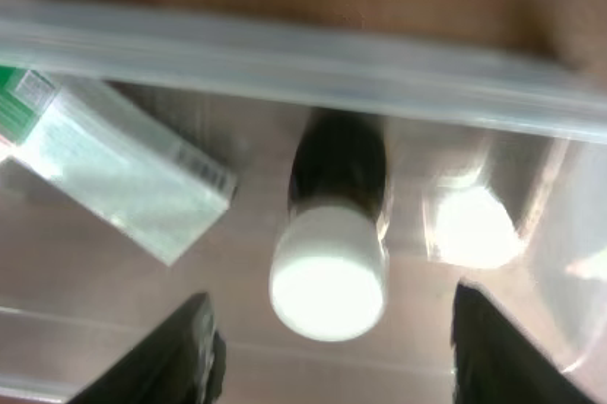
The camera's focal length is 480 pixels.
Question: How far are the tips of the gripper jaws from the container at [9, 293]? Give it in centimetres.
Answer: roughly 27.8 cm

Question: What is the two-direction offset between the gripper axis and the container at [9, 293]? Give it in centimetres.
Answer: left: 19.0 cm; down: 13.3 cm

